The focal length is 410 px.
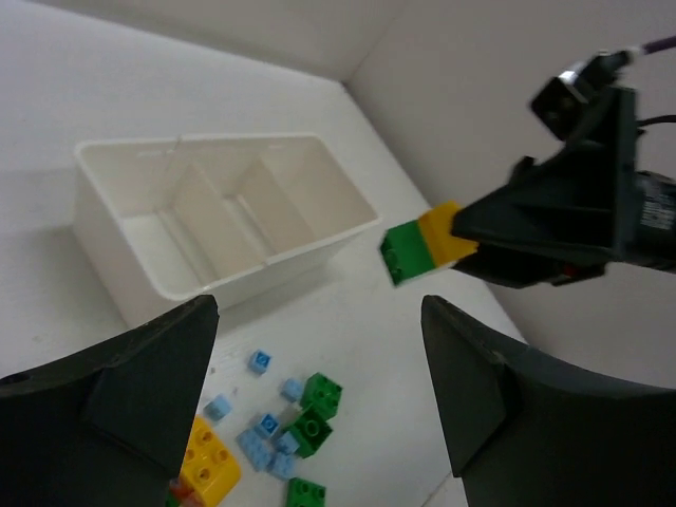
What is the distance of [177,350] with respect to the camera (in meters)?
0.11

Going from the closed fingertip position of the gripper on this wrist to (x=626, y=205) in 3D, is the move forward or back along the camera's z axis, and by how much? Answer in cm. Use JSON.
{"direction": "forward", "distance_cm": 6.0}

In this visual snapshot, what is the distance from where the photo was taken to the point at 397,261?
230 mm

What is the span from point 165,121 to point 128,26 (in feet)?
0.70

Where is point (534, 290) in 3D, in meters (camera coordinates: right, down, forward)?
(0.355, 0.057, 0.749)

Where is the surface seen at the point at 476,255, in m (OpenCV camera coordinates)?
(0.095, -0.003, 0.286)

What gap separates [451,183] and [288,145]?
44.7 centimetres

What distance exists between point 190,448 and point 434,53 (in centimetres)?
80.9

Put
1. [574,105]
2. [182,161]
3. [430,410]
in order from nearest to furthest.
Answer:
[574,105] < [182,161] < [430,410]

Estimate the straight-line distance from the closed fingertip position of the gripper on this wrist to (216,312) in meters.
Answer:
0.04

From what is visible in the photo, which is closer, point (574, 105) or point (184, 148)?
point (574, 105)

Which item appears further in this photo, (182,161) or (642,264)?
(182,161)

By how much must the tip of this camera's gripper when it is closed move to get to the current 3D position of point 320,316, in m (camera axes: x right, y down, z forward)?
(-0.016, 0.048, 0.318)

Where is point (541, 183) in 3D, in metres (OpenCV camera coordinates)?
(0.109, -0.041, 0.222)

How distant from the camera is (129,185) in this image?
0.36 m

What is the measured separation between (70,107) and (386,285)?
423 mm

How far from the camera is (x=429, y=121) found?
0.84m

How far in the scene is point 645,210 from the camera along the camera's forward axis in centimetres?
24.1

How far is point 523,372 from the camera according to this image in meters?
0.08

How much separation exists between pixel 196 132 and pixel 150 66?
12.1cm

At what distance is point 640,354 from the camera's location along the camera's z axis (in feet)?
2.17

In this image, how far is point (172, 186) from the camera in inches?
15.73

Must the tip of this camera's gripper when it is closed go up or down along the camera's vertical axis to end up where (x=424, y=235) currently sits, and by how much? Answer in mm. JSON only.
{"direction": "up", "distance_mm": 30}

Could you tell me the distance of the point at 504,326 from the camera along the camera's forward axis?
71.5 centimetres

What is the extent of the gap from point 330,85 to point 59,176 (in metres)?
0.61

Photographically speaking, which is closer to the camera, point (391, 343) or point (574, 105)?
point (574, 105)

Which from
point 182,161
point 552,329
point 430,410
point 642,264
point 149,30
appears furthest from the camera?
point 552,329
